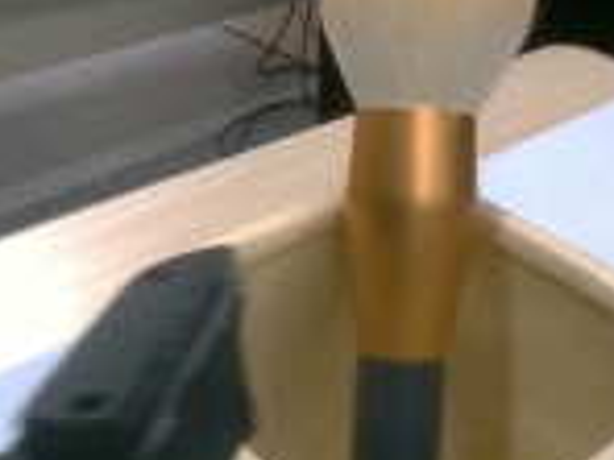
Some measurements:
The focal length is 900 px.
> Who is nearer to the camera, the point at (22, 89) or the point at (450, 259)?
the point at (450, 259)
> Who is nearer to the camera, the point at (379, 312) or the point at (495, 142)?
the point at (379, 312)
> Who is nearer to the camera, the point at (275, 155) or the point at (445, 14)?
the point at (445, 14)
